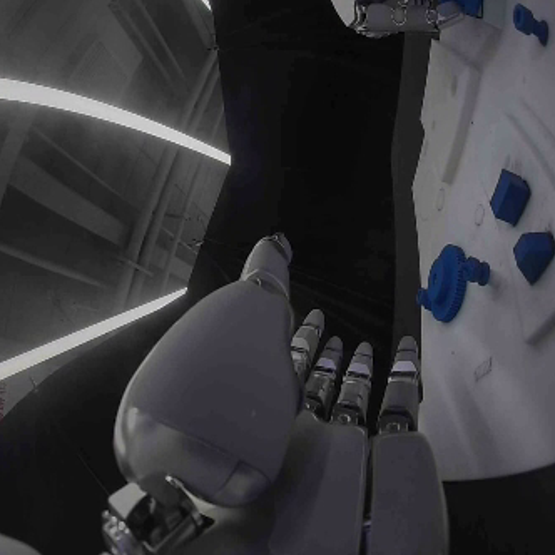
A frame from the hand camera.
How much is the distance from the point at (x=442, y=313) to the point at (x=89, y=106)? I need it in cm. 178 cm.
Point to a blue knob. (x=453, y=278)
Please tell me the depth of the point at (x=443, y=198) as seen from the camera. I need it in cm. 21 cm.
